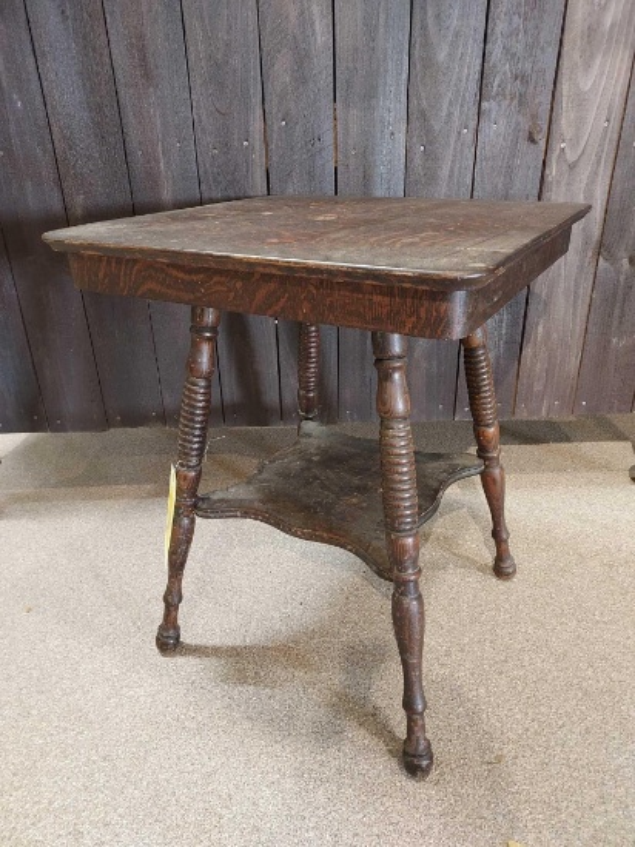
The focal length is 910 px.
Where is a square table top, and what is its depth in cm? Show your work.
Position in the image: (330, 257)
Opposite edges: (57, 248), (566, 248)
Size in pixels = 566 − 57 = 509 px
Physical size ≈ 65.5 cm
Depth = focal length × physical size / size in pixels = 910 × 65.5 / 509 = 117.1 cm
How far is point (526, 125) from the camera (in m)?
1.66
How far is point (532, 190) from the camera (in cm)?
171.2
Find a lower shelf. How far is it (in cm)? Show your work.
Position in the image: (332, 492)
Opposite edges: (199, 501), (480, 470)
Size in pixels = √((480 − 199)² + (501 − 470)²) = 283 px
Physical size ≈ 47.2 cm
Depth = focal length × physical size / size in pixels = 910 × 47.2 / 283 = 151.8 cm
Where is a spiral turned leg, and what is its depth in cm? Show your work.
Position in the image: (401, 539)
Opposite edges: (386, 333), (419, 773)
Size in pixels = √((419 − 386)² + (773 − 333)²) = 441 px
Physical size ≈ 59.3 cm
Depth = focal length × physical size / size in pixels = 910 × 59.3 / 441 = 122.4 cm
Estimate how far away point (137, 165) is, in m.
1.71
